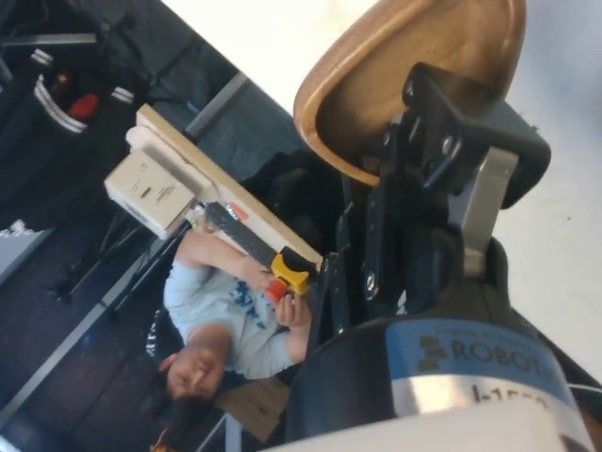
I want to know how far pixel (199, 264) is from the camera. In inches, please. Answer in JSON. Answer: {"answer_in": 64.2}
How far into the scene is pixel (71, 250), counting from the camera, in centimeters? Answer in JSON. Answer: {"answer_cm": 420.4}
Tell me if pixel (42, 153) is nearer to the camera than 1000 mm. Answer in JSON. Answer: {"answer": false}
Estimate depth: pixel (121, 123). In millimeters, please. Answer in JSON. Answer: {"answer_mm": 2193}
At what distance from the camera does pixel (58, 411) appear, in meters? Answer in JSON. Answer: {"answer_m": 3.933}
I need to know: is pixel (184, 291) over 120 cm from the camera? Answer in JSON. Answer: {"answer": true}
